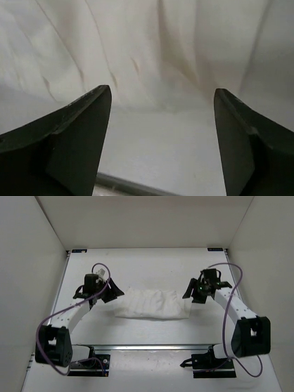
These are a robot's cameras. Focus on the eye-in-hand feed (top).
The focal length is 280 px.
which way to nudge the arm for the rail near <158, 192>, left or right left
How far ahead along the tool axis is the creased clothing near <145, 10> from the TCP? A rough figure will do. 0.11 m
Identify whether the creased clothing near <145, 10> is left or right of the gripper in the image. left
